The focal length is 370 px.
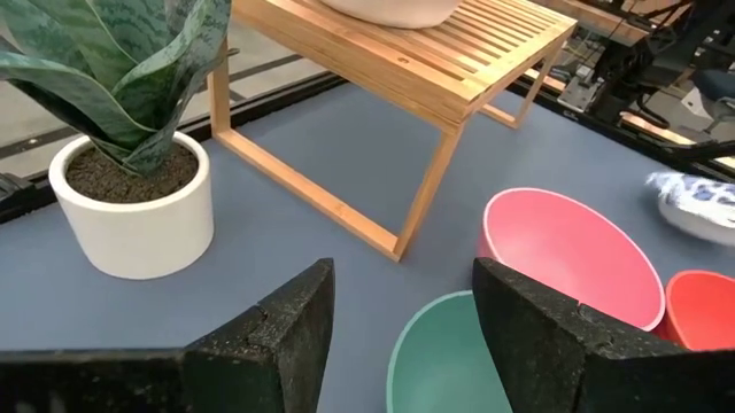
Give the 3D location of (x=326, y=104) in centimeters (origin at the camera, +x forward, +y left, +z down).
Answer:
(51.1, 6.1, -14.5)

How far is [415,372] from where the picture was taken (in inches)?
9.44

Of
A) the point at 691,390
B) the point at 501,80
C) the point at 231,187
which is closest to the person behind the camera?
the point at 691,390

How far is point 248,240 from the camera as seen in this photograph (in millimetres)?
322

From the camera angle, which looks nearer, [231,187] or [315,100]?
[231,187]

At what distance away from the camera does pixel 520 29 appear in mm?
388

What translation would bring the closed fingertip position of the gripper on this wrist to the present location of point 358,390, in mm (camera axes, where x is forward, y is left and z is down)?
(145, 18, 105)

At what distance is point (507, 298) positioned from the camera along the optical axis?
8.4cm

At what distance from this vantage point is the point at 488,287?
0.094 m

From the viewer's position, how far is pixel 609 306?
31.6 centimetres

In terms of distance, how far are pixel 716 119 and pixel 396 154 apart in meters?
3.192

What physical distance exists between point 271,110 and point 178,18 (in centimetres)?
23.7

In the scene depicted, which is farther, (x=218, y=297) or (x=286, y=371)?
(x=218, y=297)

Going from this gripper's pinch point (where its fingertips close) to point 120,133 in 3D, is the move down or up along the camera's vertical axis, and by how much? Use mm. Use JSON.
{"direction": "up", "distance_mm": 64}

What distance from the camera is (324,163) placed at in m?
0.420

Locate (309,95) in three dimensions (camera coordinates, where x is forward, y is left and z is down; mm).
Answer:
(516, 85, -159)

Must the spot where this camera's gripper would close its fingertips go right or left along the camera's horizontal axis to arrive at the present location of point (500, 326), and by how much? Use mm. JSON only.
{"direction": "right", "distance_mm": 21}

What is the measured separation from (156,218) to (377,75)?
0.176 metres

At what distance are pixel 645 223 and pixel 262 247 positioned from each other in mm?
487

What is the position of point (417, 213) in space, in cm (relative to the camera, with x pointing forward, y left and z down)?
(30.3, -3.8, 0.3)

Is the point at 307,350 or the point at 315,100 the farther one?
the point at 315,100

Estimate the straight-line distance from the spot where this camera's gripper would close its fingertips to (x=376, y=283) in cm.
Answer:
21.5

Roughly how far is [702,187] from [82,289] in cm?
64.9

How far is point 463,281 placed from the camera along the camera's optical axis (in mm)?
346

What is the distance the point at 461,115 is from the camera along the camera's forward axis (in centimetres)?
23.9

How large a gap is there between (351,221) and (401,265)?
0.203 ft

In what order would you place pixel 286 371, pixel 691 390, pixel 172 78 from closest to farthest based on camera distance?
pixel 691 390, pixel 286 371, pixel 172 78
